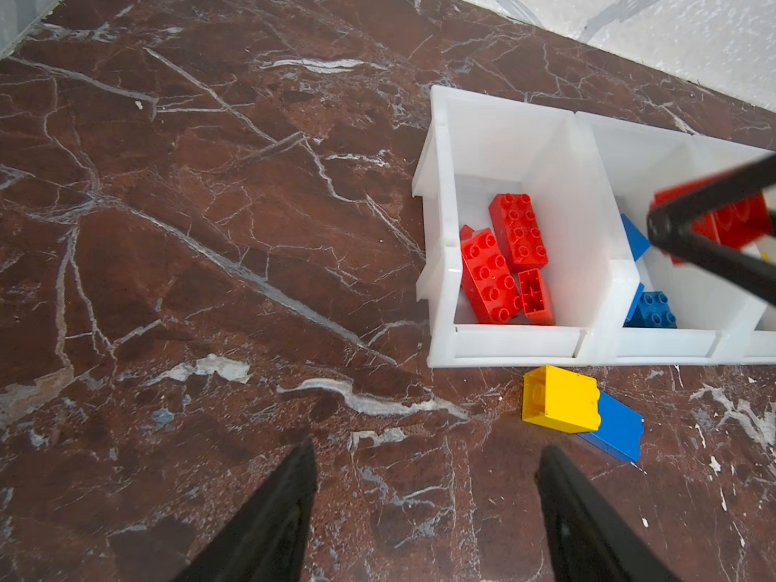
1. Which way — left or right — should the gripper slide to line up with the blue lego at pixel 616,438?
right
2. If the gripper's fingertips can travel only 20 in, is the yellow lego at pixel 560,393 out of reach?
Nope.
